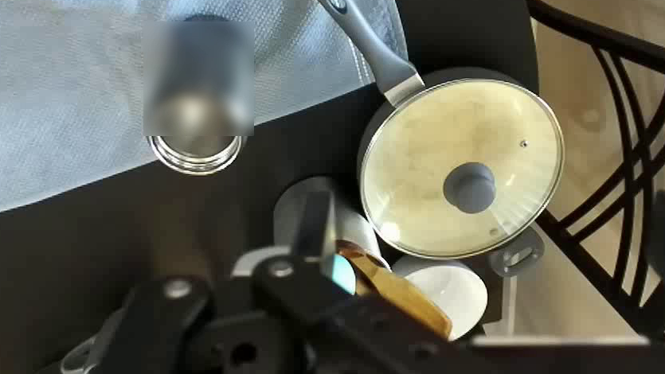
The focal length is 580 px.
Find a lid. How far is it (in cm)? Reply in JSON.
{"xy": [463, 162], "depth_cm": 73.9}
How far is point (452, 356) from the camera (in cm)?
8.7
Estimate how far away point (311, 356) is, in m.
0.10
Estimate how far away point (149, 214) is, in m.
0.76
